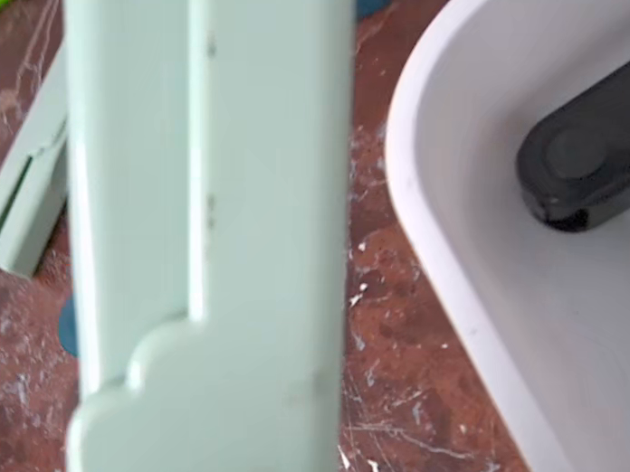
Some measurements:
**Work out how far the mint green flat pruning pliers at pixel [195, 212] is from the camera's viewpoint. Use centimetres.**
6.2 centimeters

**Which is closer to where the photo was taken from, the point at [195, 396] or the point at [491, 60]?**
the point at [195, 396]

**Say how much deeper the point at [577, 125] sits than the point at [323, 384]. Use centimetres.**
14.0 centimeters

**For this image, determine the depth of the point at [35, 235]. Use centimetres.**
30.6 centimeters

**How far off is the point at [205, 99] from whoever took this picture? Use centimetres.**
6.1 centimeters

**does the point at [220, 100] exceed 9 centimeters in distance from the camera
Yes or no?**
no

